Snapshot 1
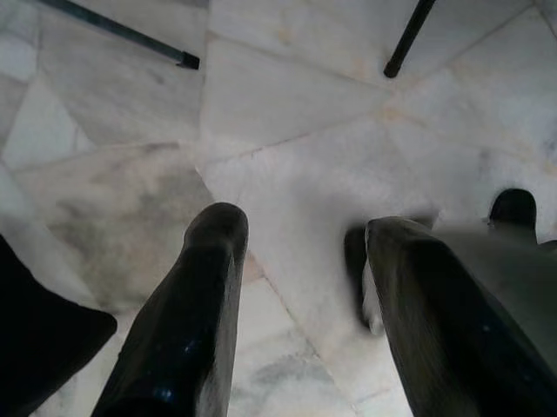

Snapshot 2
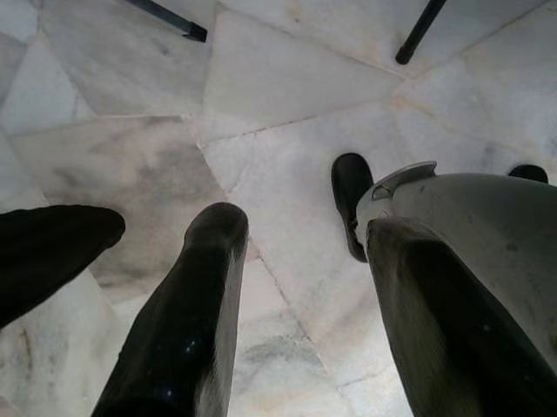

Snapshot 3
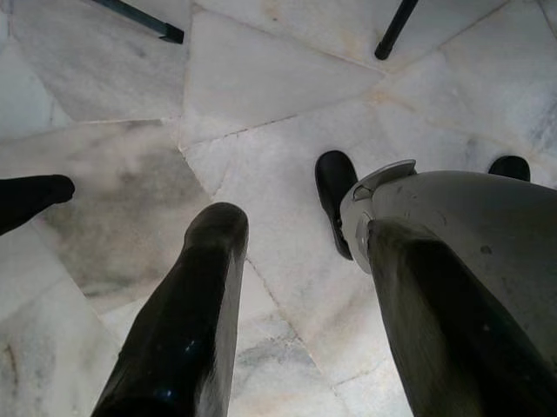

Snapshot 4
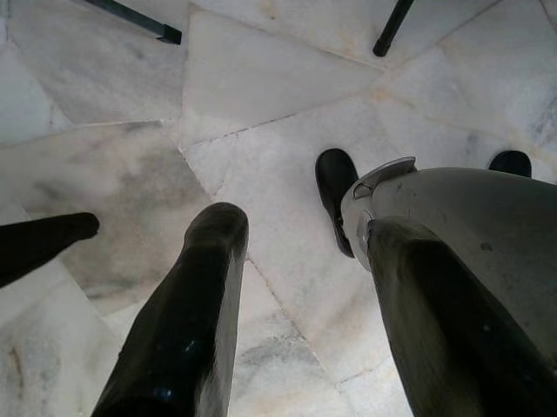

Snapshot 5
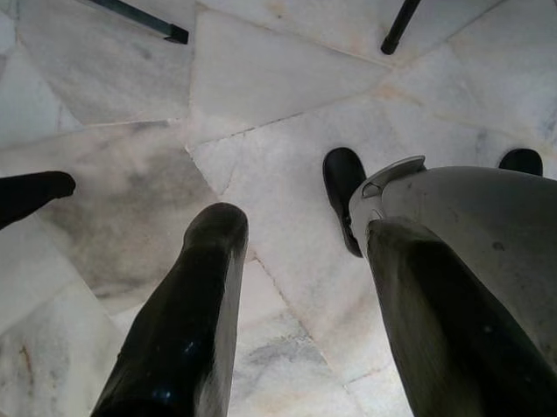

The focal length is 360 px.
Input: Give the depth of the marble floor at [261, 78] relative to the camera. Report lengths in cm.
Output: 59.5
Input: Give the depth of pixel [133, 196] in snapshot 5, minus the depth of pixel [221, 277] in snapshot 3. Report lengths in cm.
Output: 57.8
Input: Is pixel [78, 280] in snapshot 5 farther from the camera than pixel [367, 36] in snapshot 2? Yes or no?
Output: Yes
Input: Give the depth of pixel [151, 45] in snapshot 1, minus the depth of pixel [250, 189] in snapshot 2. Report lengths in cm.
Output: -8.7
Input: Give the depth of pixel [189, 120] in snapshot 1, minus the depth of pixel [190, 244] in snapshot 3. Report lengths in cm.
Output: 55.2
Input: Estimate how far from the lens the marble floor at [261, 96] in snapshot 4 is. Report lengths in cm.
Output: 59.6
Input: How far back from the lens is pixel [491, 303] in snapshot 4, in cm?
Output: 6.4
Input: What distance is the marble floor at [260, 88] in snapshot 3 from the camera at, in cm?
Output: 59.5
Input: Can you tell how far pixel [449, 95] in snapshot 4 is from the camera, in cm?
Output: 58.1
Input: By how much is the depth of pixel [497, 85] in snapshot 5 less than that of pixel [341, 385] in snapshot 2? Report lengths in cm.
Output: 9.1
